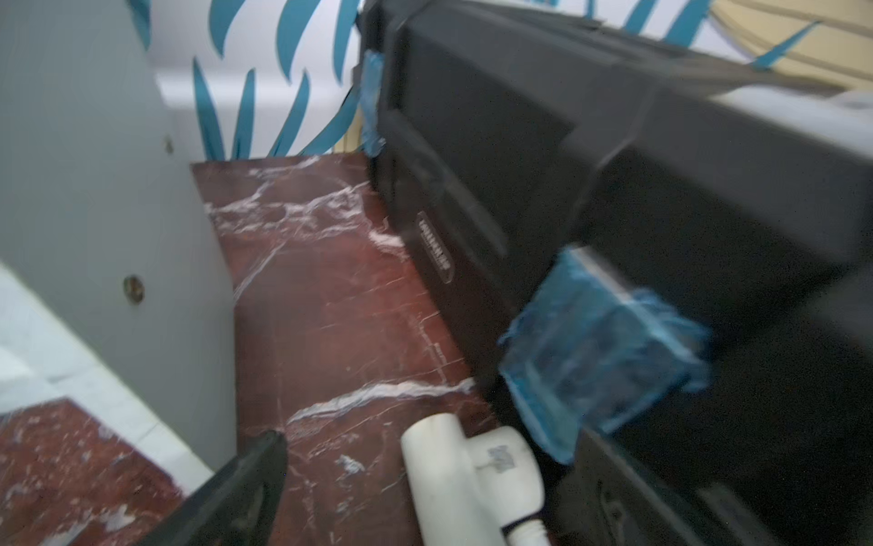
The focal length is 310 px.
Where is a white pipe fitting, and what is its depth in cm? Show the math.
Location: (467, 477)
Endpoints: (410, 489), (541, 474)
Size in the image = √((541 - 410)² + (489 - 474)²) = 132 px
True size ≈ 6.4 cm
Distance = focal length · true size / size in the image = 310 · 6.4 / 132 = 15.0 cm
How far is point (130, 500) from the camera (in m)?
0.15
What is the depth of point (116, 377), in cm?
8.1
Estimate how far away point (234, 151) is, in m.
0.40
